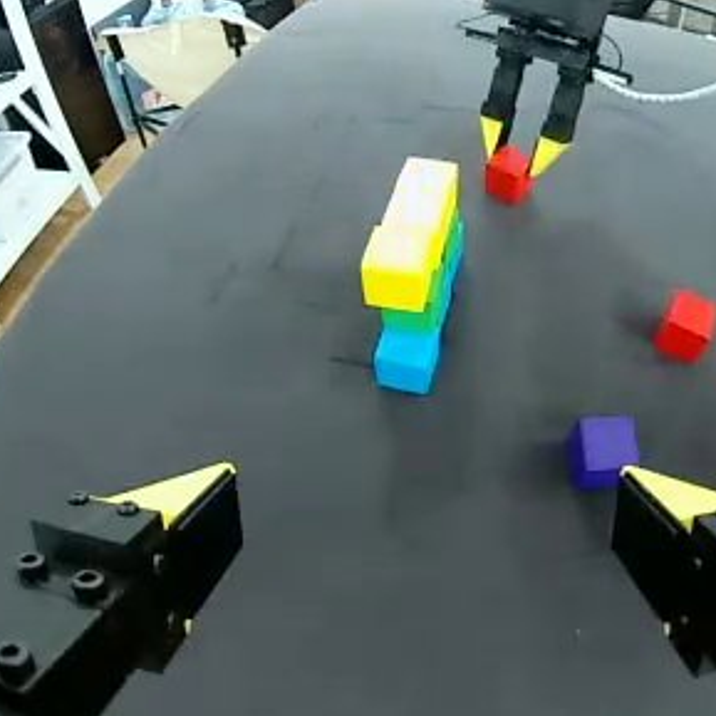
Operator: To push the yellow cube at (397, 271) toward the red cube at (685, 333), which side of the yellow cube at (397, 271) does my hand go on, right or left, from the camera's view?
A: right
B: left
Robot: B
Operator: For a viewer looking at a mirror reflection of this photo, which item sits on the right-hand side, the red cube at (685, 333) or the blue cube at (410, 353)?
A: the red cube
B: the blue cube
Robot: B
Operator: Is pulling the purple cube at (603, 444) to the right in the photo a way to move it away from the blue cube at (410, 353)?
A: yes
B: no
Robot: A
